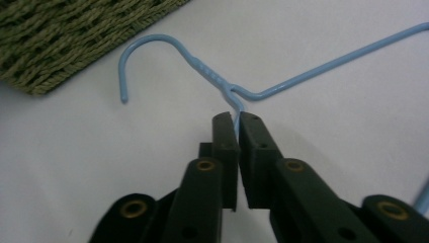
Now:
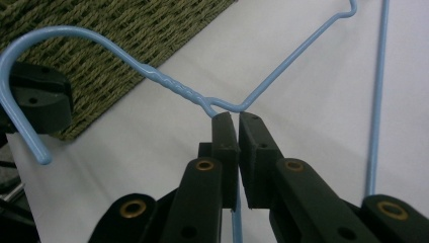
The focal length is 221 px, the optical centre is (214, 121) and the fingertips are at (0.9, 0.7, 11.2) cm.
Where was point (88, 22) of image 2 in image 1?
out of view
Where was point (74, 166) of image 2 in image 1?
[44, 130]
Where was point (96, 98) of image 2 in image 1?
[82, 43]
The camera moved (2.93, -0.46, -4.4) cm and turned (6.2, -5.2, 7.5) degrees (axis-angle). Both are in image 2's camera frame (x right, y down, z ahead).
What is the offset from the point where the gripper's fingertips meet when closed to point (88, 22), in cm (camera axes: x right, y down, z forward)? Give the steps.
In image 1: out of view, so can't triangulate
Depth by eye ≈ 17.1 cm
Right of the camera = (x - centre x) · depth / focal length = (88 - 214) · 17.1 / 221 = -9.7 cm
Down from the camera = (y - centre y) · depth / focal length = (22 - 121) · 17.1 / 221 = -7.7 cm
From the fingertips = (right, down, depth) - fingertips = (-9.7, -7.7, 17.1) - (0.9, 0.7, 11.2) = (-10.6, -8.4, 5.9) cm
Would closing now pinch that exact spot? no
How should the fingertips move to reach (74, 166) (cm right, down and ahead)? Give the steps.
In image 1: (44, 130)
Lens distortion: small
With the camera's turn undone = (44, 130) rotated by (-6.2, 5.2, -7.5) degrees = (76, 173)
Disparity in y = 173 - 166 = 7 px, too small to triangulate
Depth by eye ≈ 20.0 cm
Right of the camera ≈ -12.8 cm
Down from the camera ≈ 4.2 cm
From the fingertips = (right, down, depth) - fingertips = (-12.8, 4.2, 20.0) - (0.9, 0.7, 11.2) = (-13.7, 3.5, 8.8) cm
Would closing now pinch that exact spot? no
